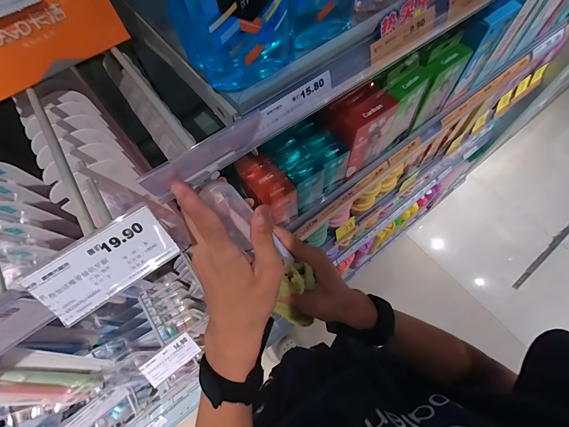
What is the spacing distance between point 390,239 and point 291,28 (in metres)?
1.328

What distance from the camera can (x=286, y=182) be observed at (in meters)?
0.423

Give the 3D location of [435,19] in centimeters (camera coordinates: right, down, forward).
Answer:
(15.7, -20.2, 29.4)

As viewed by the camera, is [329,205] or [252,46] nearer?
[252,46]

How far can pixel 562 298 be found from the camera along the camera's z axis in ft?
5.172

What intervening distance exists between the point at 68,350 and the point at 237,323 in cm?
26.0

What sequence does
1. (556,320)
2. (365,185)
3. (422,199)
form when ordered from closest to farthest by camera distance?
(365,185) → (422,199) → (556,320)

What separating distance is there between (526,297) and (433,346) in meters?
1.817

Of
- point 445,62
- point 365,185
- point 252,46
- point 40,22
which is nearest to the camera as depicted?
point 252,46

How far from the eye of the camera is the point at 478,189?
69.72 inches

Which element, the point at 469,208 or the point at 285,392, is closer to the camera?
the point at 285,392

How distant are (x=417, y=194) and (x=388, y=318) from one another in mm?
981

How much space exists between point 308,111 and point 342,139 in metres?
0.195

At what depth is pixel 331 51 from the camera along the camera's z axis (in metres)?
0.253

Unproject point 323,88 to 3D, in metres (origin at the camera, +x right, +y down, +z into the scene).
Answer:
(0.036, -0.115, 0.259)

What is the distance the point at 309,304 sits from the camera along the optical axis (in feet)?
1.034

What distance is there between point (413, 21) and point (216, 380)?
39.3 centimetres

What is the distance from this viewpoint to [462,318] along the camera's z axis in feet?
4.938

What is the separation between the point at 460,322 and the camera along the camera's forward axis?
1.511m

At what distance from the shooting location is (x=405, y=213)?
1257 millimetres

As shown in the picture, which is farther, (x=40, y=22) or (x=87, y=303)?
(x=40, y=22)

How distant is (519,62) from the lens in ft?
2.211

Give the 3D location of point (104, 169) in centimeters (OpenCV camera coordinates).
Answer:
(-16.6, -4.0, 26.1)
